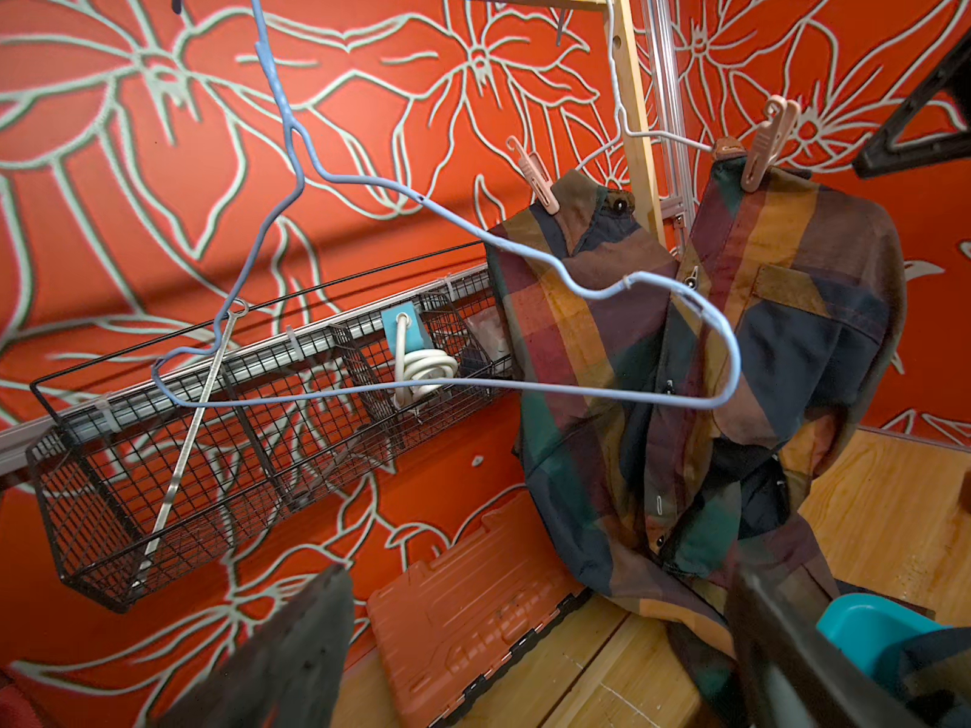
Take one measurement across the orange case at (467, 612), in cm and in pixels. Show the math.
True span: about 16.8 cm
Edges: (432, 561), (506, 667)
Apparent span = sqrt((506 - 432)^2 + (667 - 561)^2) = 129 px
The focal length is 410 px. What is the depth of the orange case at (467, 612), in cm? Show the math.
Distance from the camera = focal length * true span / apparent span = 410 * 16.8 / 129 = 53.4 cm
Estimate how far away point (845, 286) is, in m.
0.275
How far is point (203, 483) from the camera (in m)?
0.437
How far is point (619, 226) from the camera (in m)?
0.387
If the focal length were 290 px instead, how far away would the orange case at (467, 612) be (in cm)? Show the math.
Distance from the camera = focal length * true span / apparent span = 290 * 16.8 / 129 = 37.8 cm
